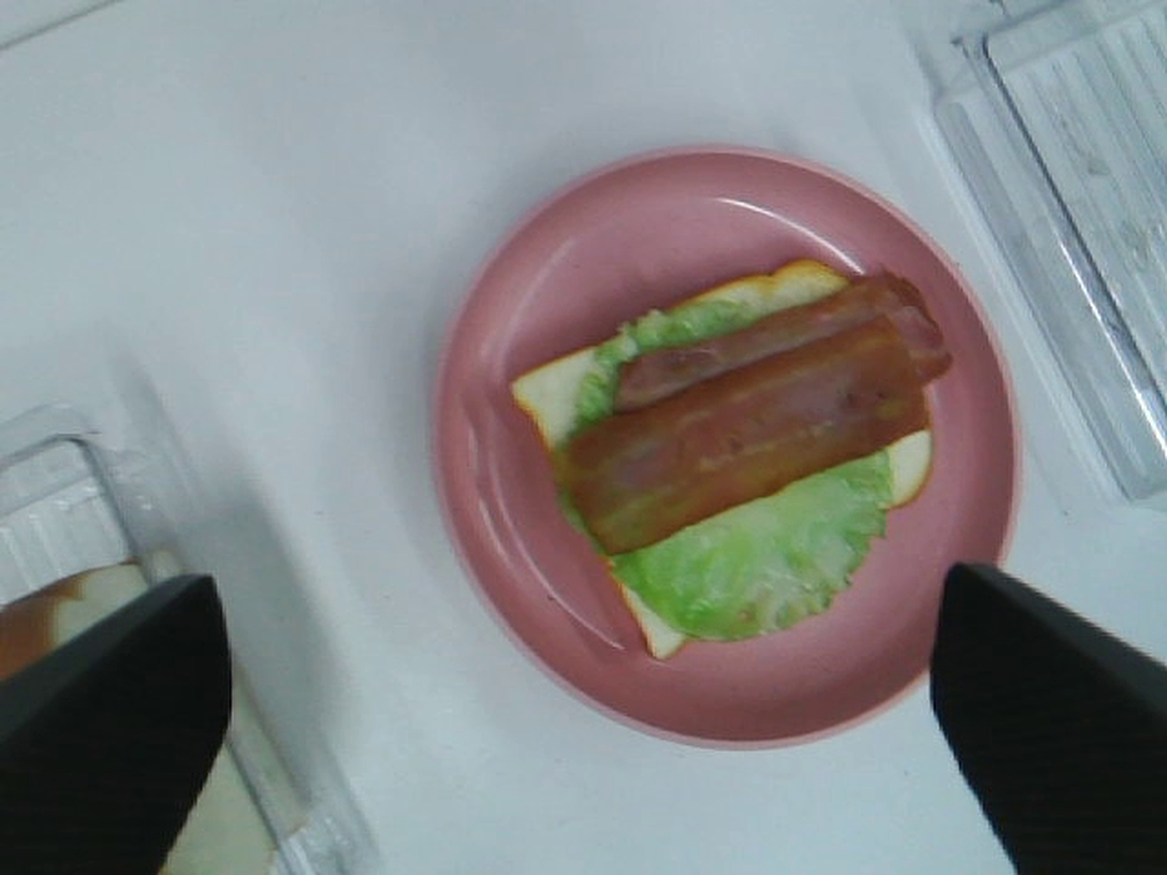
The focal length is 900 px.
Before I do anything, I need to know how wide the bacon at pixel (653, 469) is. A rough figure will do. 4 centimetres.
